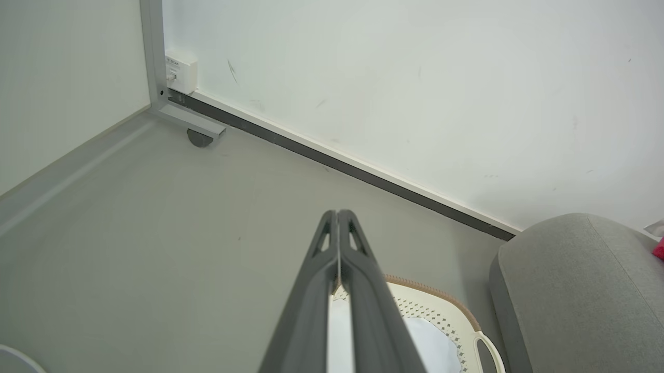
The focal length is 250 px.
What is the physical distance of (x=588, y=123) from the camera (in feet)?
2.059

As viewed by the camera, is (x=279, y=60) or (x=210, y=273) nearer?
(x=210, y=273)

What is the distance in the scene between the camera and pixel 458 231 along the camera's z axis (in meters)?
0.879

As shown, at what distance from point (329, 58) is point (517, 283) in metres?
0.723

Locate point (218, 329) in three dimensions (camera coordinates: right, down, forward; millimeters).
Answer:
(-201, 233, 437)

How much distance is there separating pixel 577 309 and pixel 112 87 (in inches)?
39.77

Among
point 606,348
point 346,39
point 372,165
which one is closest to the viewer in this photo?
point 606,348

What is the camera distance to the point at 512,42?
55.3cm

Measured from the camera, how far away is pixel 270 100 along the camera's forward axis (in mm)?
749

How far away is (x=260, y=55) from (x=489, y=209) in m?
0.869

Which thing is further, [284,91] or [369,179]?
[369,179]

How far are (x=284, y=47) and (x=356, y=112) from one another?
25.3 centimetres

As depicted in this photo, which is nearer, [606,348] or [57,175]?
[606,348]

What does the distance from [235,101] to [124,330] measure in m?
0.637

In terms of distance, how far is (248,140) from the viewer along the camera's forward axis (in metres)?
0.805

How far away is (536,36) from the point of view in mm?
536

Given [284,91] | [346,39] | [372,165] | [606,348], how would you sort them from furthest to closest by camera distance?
[372,165] → [284,91] → [346,39] → [606,348]

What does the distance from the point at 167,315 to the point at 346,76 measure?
66.1cm

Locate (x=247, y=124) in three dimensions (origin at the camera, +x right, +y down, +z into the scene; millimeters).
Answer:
(-273, -236, 803)

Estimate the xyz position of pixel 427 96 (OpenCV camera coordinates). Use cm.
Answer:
(24.9, -26.9, 66.2)

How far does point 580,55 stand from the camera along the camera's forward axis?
0.540 metres

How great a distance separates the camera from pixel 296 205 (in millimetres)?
695

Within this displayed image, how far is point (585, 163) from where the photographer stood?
0.697m
